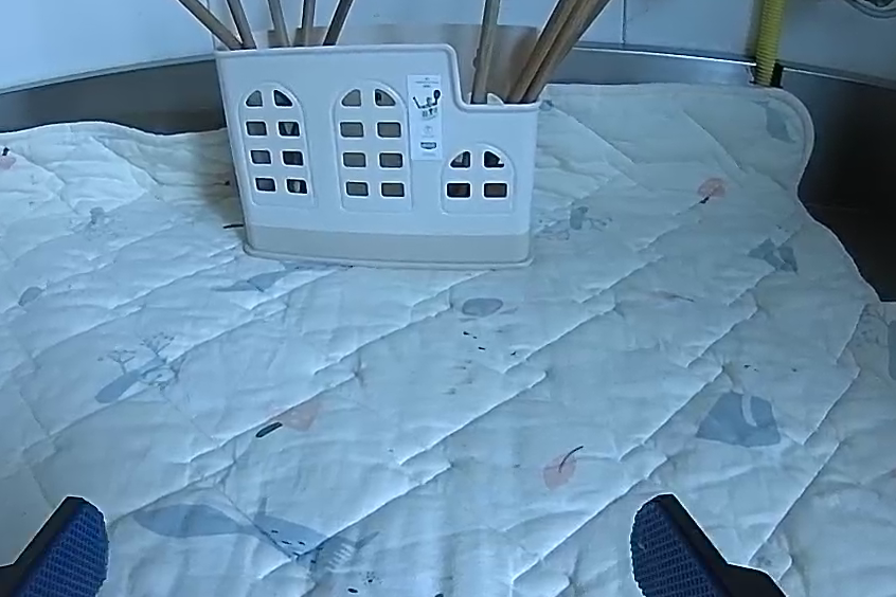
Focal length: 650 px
is the white utensil holder thinner than 37 cm across -> Yes.
I want to know how far the white utensil holder is from the camera. Give it in cm. -> 38 cm.
